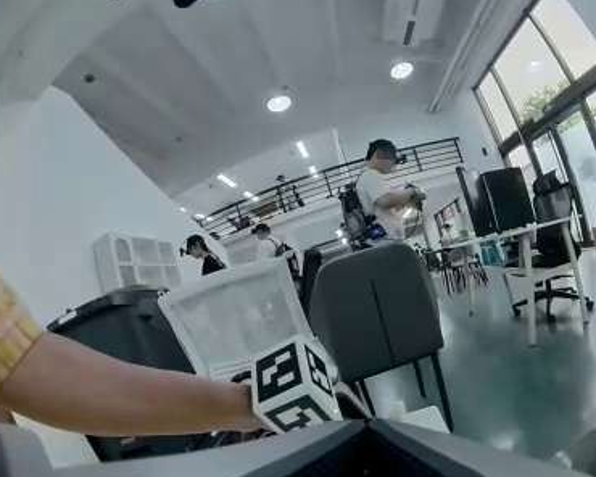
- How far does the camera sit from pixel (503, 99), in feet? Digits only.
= 11.9
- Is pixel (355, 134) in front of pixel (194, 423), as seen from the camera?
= no
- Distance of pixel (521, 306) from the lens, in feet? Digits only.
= 4.9
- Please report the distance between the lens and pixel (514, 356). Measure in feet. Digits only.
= 3.0
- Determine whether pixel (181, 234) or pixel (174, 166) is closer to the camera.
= pixel (181, 234)
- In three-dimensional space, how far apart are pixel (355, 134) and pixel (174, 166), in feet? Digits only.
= 14.9
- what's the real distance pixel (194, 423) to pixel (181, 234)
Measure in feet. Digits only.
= 12.7
